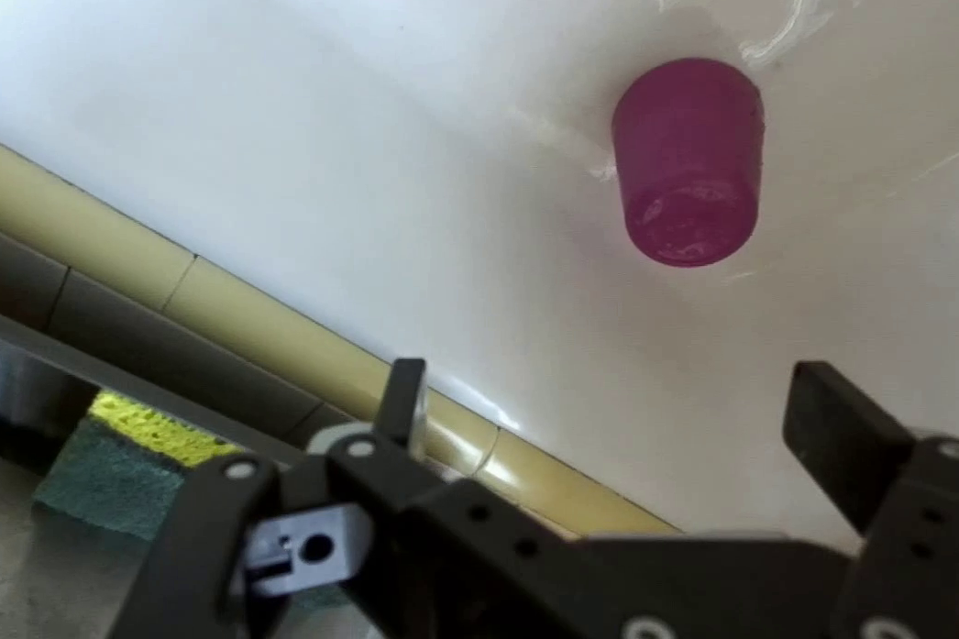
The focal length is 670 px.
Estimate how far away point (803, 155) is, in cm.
35.5
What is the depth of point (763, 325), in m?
0.414
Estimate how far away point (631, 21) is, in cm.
32.2
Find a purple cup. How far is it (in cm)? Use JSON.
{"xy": [691, 163], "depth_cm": 28.8}
